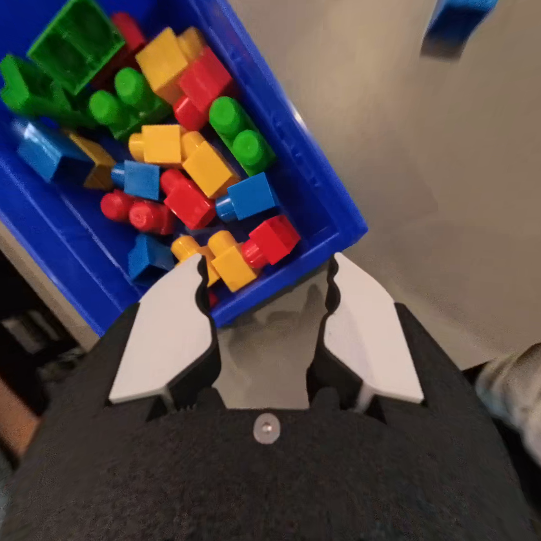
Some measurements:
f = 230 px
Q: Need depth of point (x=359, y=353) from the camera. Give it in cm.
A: It's about 7.0 centimeters away.
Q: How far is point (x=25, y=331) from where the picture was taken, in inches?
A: Its depth is about 45.4 inches.
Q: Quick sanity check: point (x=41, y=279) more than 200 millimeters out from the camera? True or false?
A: True
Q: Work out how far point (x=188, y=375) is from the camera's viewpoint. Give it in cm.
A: Approximately 6.4 centimeters.
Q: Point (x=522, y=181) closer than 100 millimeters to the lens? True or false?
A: False
